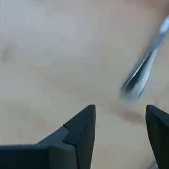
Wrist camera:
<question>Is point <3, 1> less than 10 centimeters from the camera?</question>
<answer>no</answer>
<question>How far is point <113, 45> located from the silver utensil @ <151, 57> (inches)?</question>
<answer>1.5 inches</answer>
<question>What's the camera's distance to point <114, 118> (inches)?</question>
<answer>6.6 inches</answer>
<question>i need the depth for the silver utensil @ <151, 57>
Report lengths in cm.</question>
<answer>15.0 centimeters</answer>
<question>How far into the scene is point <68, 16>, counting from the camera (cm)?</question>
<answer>14.8 centimeters</answer>
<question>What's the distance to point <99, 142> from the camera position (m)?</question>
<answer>0.176 meters</answer>
